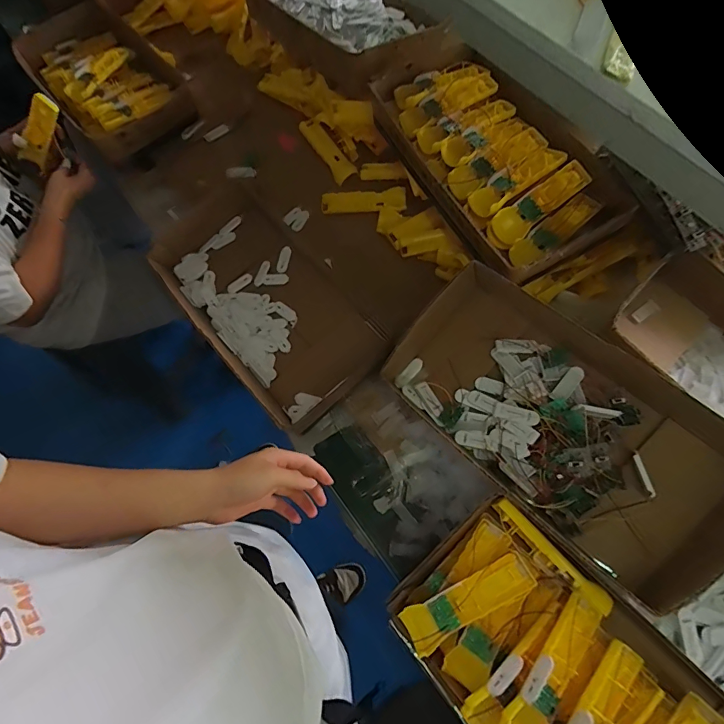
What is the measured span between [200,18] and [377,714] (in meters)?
2.16

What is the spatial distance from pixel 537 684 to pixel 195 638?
36.8 centimetres

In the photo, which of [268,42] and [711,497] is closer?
[711,497]

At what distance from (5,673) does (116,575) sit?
10.4 cm

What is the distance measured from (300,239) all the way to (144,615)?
67.0 cm

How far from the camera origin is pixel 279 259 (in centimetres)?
78.6

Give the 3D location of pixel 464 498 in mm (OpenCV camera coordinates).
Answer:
(149, 198, 631)

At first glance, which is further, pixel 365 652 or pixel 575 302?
pixel 365 652

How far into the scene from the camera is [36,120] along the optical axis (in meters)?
0.79

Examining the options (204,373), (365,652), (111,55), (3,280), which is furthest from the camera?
(204,373)

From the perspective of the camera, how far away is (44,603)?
0.22 meters

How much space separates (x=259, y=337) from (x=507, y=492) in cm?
46.1

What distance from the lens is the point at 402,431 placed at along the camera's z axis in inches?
26.57

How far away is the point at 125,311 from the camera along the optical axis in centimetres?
104.1

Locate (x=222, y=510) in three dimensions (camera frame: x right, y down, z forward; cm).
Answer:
(-14.4, 15.4, 44.8)

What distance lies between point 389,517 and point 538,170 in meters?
0.57

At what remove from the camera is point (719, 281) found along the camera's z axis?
2.066ft

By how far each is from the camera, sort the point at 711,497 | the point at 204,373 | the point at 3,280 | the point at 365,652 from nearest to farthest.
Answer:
1. the point at 711,497
2. the point at 3,280
3. the point at 365,652
4. the point at 204,373

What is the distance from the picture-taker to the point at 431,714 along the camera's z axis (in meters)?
1.45

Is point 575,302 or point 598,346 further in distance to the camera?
point 575,302

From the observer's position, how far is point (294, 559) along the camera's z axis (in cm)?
50.6

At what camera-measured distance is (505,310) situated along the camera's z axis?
609mm

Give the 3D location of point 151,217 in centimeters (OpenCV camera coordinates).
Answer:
(-41.9, -28.8, 86.6)
